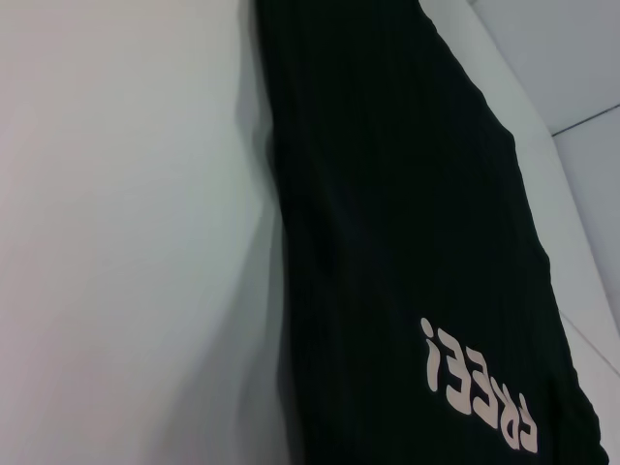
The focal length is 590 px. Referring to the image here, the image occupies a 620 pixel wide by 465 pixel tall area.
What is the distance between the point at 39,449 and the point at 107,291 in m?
0.053

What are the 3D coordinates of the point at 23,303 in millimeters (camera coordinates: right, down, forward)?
(-79, 19, 168)

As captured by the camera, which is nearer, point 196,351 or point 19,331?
point 19,331

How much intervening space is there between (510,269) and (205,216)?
1.359ft

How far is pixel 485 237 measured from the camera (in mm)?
556

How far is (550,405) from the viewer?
52.6 cm

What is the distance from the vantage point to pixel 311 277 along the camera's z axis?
0.898 ft

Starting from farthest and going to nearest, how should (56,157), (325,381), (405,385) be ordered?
(405,385) > (325,381) > (56,157)

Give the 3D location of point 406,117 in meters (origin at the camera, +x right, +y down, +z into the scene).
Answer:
(0.086, -0.100, 0.497)

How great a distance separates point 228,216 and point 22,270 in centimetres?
10.2

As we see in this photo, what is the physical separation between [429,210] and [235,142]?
221 millimetres

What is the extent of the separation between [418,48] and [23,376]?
534mm

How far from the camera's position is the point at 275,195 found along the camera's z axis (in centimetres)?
29.8

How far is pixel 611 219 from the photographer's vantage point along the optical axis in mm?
1090

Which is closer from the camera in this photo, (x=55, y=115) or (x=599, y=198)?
(x=55, y=115)

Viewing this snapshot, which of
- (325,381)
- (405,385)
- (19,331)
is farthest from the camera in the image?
(405,385)

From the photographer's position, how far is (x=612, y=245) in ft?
3.503

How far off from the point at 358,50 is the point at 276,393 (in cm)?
31.1

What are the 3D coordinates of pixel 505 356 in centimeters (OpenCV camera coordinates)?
(16.2, 9.7, 47.7)

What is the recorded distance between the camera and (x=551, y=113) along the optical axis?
3.927 ft

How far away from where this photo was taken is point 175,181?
241mm

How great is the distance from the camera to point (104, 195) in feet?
0.680
